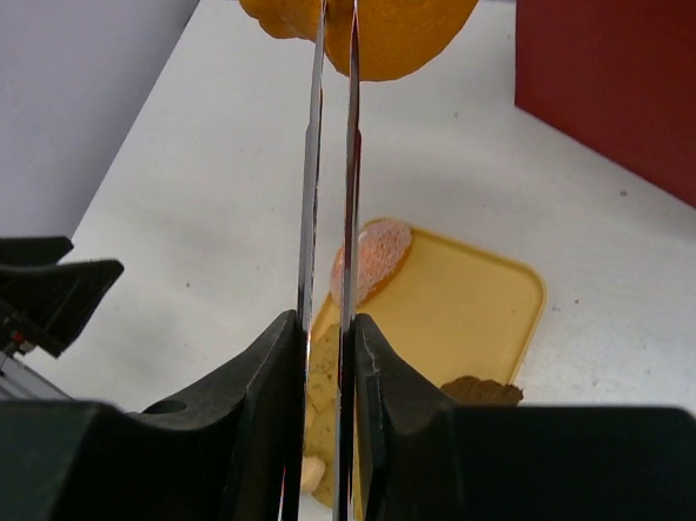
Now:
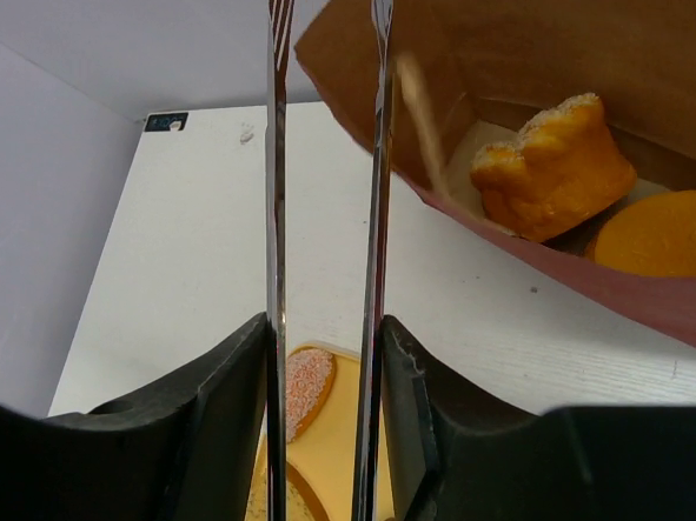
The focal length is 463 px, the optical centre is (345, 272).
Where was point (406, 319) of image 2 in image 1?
[491, 206]
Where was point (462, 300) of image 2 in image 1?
[550, 194]
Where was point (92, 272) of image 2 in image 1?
[122, 131]
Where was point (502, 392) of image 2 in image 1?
[581, 278]
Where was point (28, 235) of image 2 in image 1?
[69, 69]
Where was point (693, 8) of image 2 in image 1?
out of view
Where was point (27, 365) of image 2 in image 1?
[42, 210]
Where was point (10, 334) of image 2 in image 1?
[31, 171]
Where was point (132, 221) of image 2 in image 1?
[182, 83]
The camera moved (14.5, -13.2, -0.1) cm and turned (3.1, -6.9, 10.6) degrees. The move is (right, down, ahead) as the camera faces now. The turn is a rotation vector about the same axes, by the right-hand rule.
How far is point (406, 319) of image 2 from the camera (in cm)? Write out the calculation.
Same point in image 1: (491, 206)
Lens distortion: small
Corrected for the turn = (491, 206) rotated by (-3.1, 6.9, -10.6) degrees = (540, 197)
Parallax in x = 540 − 406 = 134 px
Pixels from centre = 540 − 345 = 195 px
Depth = (focal length × move right − pixels from centre × move ahead) ÷ parallax = (463 × 14.5 − 195 × (-0.1)) ÷ 134 = (6713.5 − (-19.5)) ÷ 134 = 6733 ÷ 134 = 50.2 cm
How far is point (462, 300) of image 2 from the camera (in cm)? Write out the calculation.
Same point in image 1: (550, 194)
Lens distortion: small
Corrected for the turn = (550, 194) rotated by (-3.1, 6.9, -10.6) degrees = (601, 172)
Parallax in x = 601 − 462 = 139 px
Pixels from centre = 601 − 345 = 256 px
Depth = (focal length × move right − pixels from centre × move ahead) ÷ parallax = (463 × 14.5 − 256 × (-0.1)) ÷ 139 = (6713.5 − (-25.6)) ÷ 139 = 6739.1 ÷ 139 = 48.5 cm
